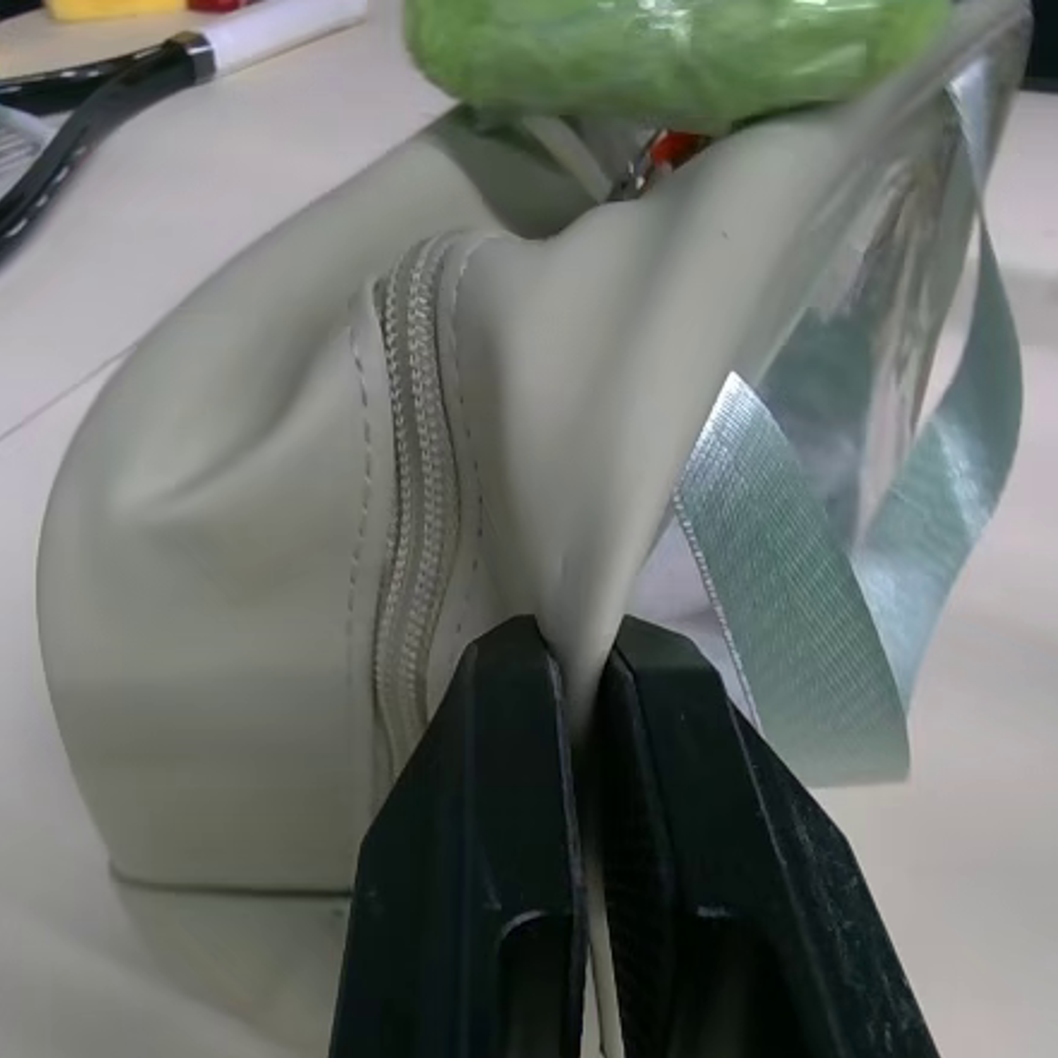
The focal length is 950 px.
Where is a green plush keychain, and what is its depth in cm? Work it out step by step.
Location: (699, 65)
Edges: (421, 65), (898, 65)
Apparent span = 898 − 421 = 477 px
Physical span ≈ 6.2 cm
Distance = focal length × physical span / apparent span = 950 × 6.2 / 477 = 12.3 cm
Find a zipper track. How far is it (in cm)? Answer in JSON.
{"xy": [425, 526], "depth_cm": 10.9}
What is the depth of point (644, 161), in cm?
13.3
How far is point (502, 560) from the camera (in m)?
0.10
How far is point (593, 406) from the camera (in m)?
0.09
